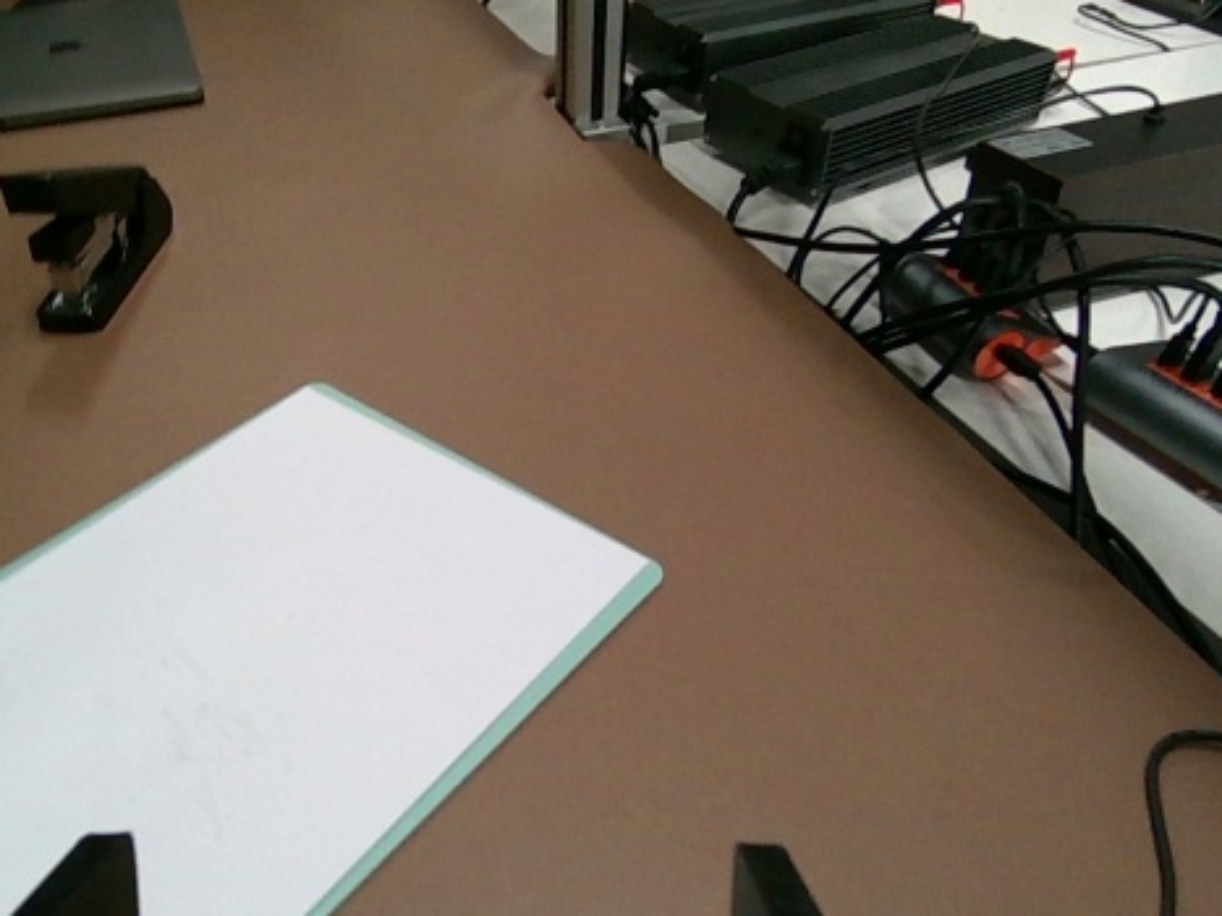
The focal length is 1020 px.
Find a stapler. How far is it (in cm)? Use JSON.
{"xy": [105, 231], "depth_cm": 60.3}
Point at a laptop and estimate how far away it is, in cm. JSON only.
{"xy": [82, 58], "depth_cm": 90.5}
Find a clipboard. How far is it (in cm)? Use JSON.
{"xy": [252, 668], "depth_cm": 38.9}
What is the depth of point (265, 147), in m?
0.773
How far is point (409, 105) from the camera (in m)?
0.827
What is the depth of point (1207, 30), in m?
0.962
